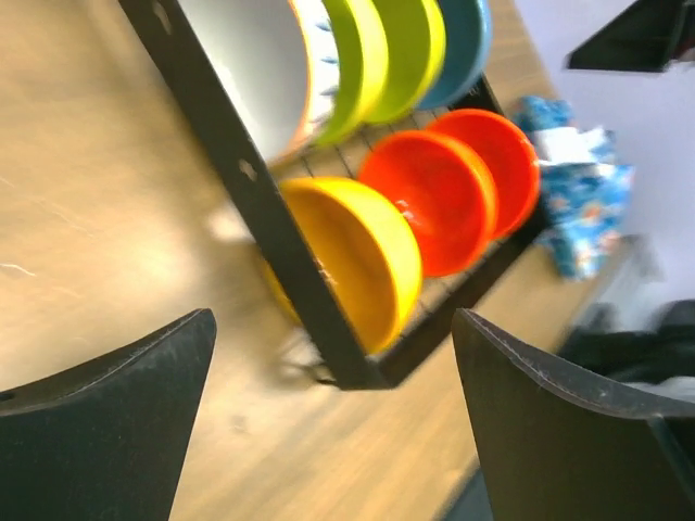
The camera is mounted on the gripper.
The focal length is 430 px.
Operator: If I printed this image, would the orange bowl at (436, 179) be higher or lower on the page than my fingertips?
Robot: In the image, the orange bowl at (436, 179) appears higher than the fingertips.
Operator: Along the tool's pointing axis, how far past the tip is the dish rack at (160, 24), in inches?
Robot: 6.9 in in the pointing direction.
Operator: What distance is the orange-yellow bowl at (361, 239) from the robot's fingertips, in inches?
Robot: Estimated at 3.8 in.
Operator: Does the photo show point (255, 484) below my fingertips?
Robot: Yes.
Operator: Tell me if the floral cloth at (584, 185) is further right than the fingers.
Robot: yes
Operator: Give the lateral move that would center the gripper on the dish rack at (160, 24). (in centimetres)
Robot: I'd say 10.1 cm left.
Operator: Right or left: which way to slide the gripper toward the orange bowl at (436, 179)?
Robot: Right, as far as I can tell.
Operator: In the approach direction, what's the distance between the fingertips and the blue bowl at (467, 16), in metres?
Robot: 0.283 m more.
